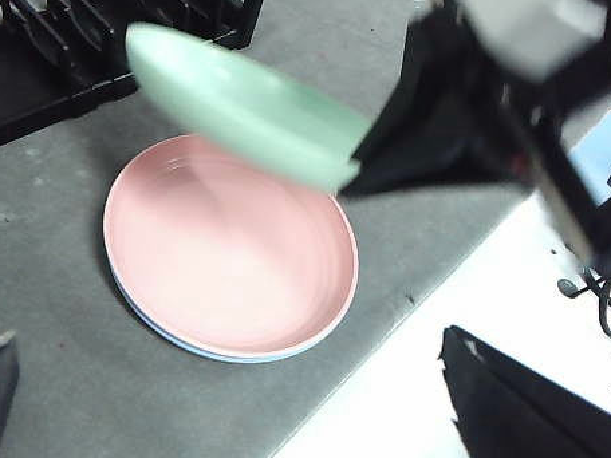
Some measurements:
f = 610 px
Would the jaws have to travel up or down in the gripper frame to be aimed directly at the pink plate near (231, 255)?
down
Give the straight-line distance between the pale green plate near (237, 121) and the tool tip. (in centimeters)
23.6cm
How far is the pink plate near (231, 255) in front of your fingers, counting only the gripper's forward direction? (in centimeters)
33.1cm
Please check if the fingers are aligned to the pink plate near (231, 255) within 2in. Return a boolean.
false
